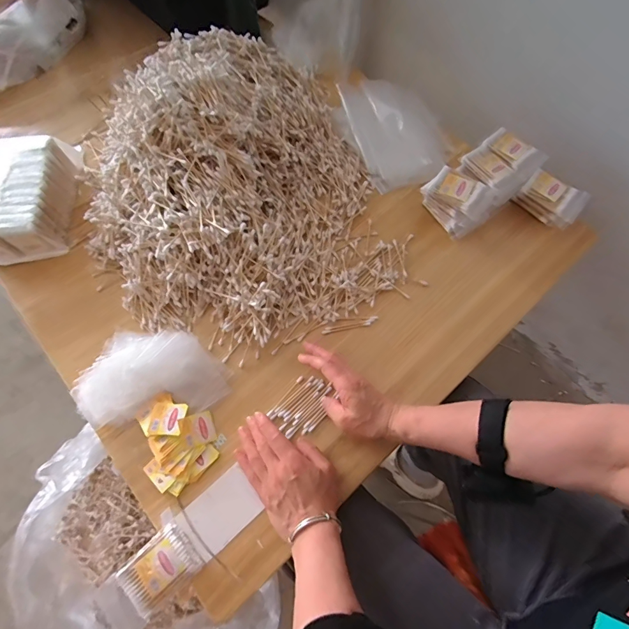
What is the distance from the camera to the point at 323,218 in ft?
1.942

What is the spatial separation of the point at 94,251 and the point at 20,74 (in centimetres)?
48.0

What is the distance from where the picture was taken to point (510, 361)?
95.1 centimetres

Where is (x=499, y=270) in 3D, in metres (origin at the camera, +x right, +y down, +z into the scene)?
(0.265, -0.063, 0.541)

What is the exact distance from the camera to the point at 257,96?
1.926 ft

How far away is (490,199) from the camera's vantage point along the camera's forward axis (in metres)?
0.536

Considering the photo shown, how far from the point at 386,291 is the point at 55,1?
0.841 meters

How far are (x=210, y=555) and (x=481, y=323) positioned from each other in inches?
17.89

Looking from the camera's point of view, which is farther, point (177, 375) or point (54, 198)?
point (54, 198)

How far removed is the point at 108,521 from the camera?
74.1cm

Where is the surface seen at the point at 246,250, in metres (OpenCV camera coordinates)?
(-0.095, -0.090, 0.531)

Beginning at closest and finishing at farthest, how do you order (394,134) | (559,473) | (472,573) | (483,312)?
(559,473) < (472,573) < (483,312) < (394,134)

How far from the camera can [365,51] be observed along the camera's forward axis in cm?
83.4

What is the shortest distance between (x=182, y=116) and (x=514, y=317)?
54.1cm

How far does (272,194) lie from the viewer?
0.603 metres

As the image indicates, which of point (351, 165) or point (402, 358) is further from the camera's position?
point (351, 165)

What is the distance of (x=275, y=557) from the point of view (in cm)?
42.7

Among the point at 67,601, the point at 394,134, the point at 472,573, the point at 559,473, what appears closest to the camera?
the point at 559,473

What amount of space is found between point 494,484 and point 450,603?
5.82 inches

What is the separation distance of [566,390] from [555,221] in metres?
0.509

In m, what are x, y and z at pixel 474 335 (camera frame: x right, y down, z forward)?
(0.228, 0.031, 0.540)

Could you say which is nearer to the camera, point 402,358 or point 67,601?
point 402,358

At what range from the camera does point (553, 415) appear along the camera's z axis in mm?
331
